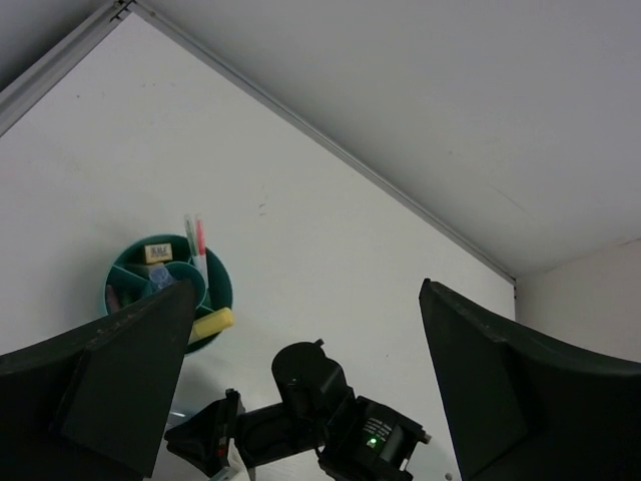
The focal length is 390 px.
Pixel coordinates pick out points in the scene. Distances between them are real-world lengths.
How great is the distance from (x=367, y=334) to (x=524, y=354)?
0.661 m

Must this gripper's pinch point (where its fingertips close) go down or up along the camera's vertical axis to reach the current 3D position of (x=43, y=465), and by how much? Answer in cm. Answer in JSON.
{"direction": "down", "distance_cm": 2.3}

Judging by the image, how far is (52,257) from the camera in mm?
486

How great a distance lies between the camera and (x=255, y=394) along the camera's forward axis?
22.22 inches

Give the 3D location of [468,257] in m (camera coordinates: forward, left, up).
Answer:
(1.011, -0.371, -0.041)

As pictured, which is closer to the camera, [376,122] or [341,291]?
[341,291]

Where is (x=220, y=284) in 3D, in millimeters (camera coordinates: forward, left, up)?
(512, 135, -56)

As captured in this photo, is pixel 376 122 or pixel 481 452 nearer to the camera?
pixel 481 452

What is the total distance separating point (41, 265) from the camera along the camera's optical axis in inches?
18.75

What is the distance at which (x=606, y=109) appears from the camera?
0.715m

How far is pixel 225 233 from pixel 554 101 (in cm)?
64.7

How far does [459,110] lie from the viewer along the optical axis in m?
0.788

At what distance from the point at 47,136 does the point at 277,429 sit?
1.610ft

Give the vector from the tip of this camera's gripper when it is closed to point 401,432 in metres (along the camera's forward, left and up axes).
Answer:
(0.230, -0.081, -0.168)

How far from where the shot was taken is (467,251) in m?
1.042

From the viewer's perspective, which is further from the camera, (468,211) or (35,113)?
(468,211)

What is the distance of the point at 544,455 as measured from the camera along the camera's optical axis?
70 mm

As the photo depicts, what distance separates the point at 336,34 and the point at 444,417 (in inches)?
29.52

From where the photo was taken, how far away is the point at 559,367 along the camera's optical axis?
0.213ft

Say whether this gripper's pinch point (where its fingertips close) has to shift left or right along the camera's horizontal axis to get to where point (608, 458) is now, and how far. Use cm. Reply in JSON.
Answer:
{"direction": "right", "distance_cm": 4.8}

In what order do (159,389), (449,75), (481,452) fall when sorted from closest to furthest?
(481,452)
(159,389)
(449,75)

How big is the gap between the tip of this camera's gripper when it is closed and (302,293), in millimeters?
532

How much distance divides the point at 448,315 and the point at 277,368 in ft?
0.985

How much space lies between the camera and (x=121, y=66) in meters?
0.638

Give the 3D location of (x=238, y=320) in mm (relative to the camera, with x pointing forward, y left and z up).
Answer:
(592, 129, -119)

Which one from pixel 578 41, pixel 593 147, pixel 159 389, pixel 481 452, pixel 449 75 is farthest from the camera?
pixel 593 147

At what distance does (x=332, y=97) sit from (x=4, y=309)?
0.662 m
